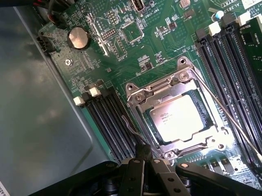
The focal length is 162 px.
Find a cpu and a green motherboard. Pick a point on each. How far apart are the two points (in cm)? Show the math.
Cpu: pixel (180, 118), depth ≈ 15.6 cm
Green motherboard: pixel (159, 53), depth ≈ 15.2 cm
Offset across the image ≈ 6.5 cm
Depth offset = 15.6 - 15.2 = 0.4 cm
Distance = √(offset across the image² + depth offset²) = √(6.5² + 0.4²) = 6.5 cm
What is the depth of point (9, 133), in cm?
10.5
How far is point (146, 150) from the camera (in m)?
0.132
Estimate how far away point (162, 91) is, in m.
0.154
